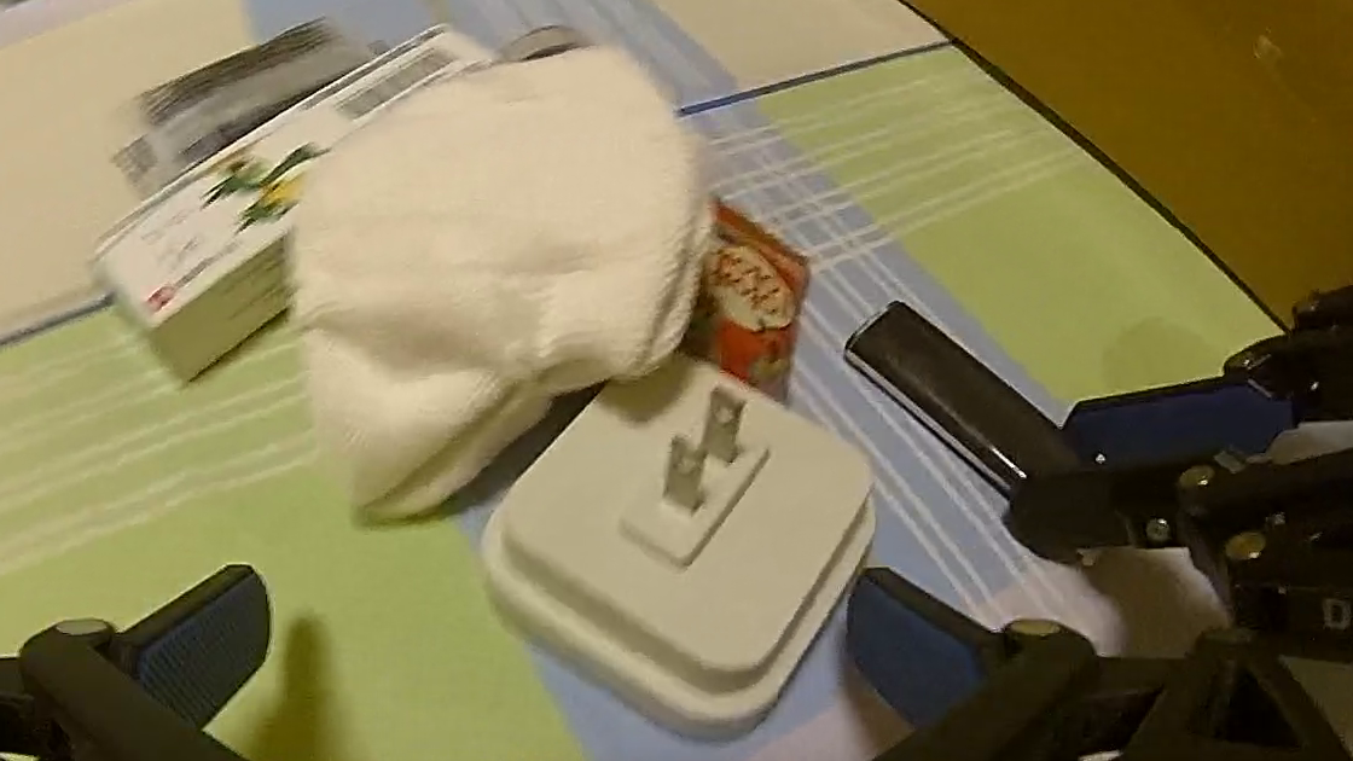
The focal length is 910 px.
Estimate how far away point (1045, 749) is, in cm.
7.5
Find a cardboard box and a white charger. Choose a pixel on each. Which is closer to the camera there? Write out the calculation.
Cardboard box: at (1279, 39), depth ≈ 19.1 cm
White charger: at (689, 535), depth ≈ 15.4 cm
Depths: 15.4 < 19.1
Closer to the camera: white charger
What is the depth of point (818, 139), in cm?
27.9
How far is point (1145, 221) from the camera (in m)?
0.26
